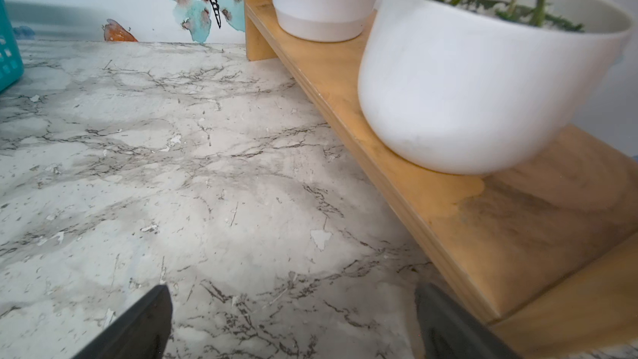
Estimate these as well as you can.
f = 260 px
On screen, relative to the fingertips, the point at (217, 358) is lower.
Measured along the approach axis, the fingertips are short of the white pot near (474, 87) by 4.2 centimeters.
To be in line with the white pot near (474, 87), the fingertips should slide 7.5 centimeters right.
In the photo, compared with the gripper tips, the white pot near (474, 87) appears higher.
